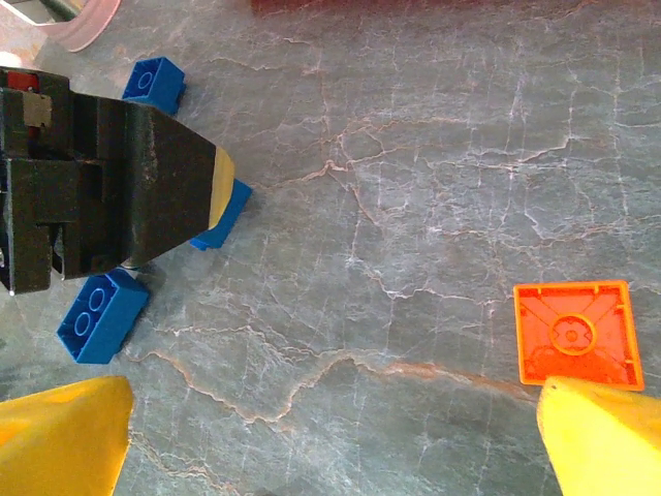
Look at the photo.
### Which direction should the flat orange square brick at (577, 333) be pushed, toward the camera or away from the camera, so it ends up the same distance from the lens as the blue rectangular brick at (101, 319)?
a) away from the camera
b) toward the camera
a) away from the camera

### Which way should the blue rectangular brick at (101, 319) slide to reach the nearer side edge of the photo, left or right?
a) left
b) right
a) left

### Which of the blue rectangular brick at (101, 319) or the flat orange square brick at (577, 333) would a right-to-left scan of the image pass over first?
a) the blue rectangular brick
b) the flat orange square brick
b) the flat orange square brick

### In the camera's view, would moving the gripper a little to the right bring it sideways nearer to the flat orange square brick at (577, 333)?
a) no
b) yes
b) yes

